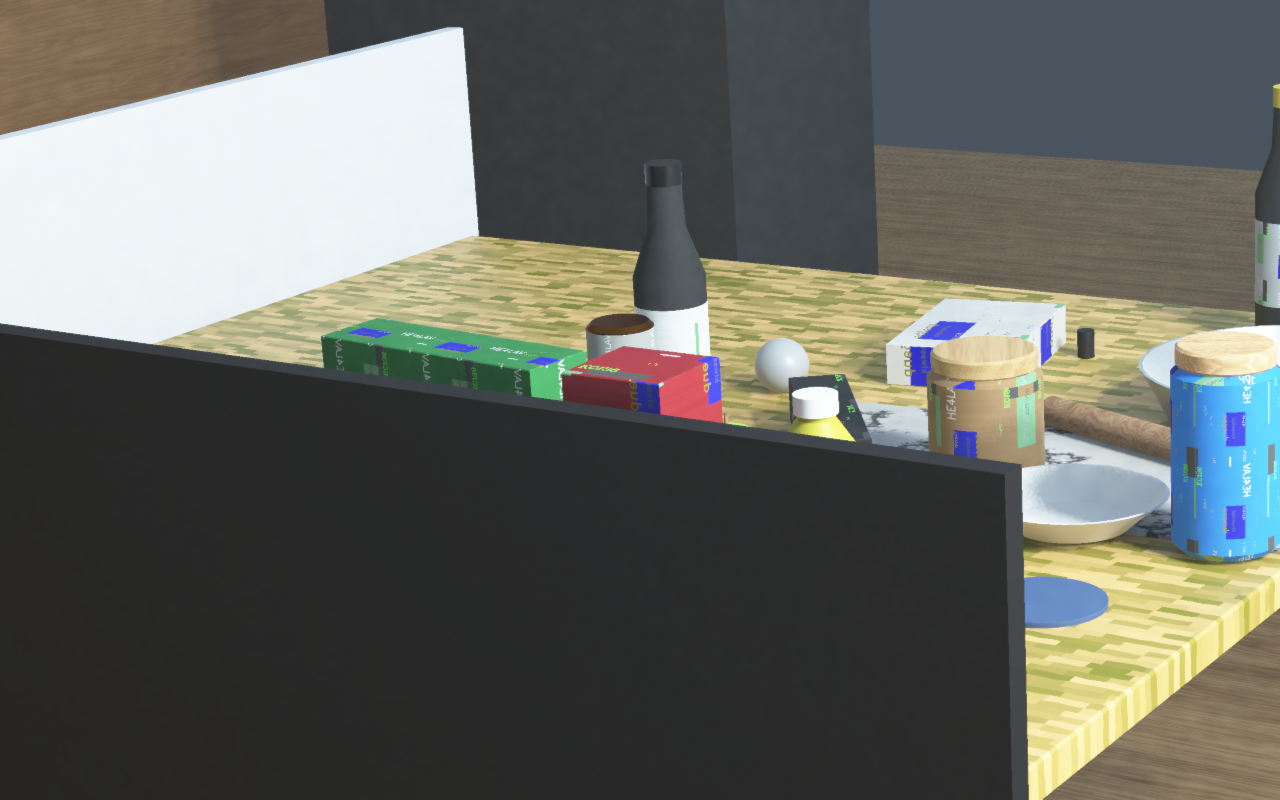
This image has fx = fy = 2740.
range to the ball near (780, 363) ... 8 ft
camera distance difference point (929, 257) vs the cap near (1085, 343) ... 12 ft
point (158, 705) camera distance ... 6 ft
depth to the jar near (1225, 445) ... 6 ft
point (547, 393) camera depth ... 6 ft
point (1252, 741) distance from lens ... 11 ft
